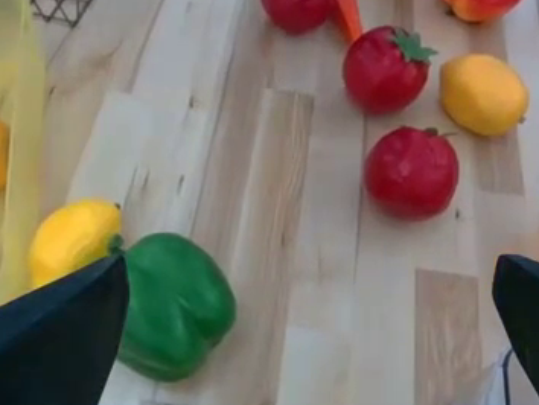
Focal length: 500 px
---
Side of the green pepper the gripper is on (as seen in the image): right
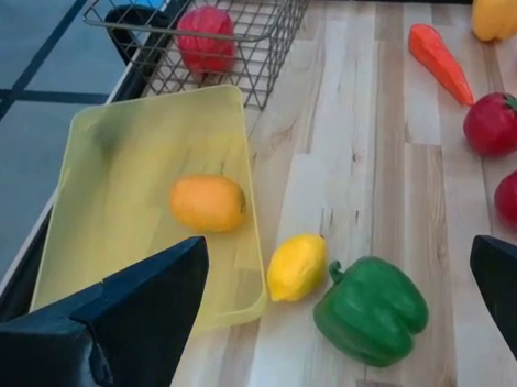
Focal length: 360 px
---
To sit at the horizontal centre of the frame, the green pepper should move left.
